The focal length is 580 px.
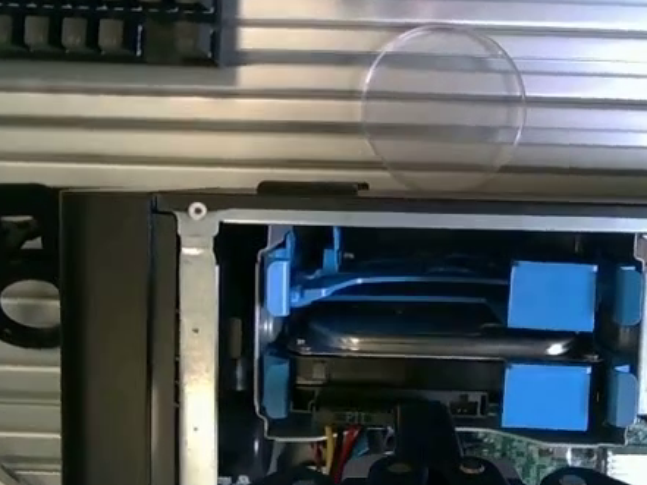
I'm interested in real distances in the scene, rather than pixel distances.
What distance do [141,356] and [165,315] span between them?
0.043 ft

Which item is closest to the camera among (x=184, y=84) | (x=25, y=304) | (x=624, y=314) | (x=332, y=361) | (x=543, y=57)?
(x=624, y=314)

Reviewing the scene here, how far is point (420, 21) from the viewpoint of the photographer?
31.9 cm

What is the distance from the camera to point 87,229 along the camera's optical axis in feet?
0.546

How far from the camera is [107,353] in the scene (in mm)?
169

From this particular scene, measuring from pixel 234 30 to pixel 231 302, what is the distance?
21.0cm

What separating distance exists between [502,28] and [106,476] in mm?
287

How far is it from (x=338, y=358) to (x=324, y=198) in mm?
53

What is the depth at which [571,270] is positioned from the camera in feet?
0.546

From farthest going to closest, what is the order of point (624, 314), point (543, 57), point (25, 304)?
point (25, 304) > point (543, 57) > point (624, 314)

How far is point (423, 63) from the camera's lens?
32.1 centimetres

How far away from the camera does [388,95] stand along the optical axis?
325 mm

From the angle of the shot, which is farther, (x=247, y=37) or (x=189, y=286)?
(x=247, y=37)

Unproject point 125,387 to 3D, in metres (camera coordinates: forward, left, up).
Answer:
(0.170, 0.055, -0.040)

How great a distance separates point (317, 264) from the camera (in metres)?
0.210

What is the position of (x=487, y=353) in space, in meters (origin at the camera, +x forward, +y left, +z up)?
(0.179, -0.052, -0.035)

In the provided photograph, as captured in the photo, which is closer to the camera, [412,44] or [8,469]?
[412,44]

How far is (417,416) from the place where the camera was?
13.6 cm

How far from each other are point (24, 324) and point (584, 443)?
0.316 metres

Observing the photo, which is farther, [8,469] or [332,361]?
[8,469]

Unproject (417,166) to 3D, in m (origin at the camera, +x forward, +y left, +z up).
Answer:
(0.327, -0.054, 0.044)

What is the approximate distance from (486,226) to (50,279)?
0.256m

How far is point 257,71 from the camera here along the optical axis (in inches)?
13.00
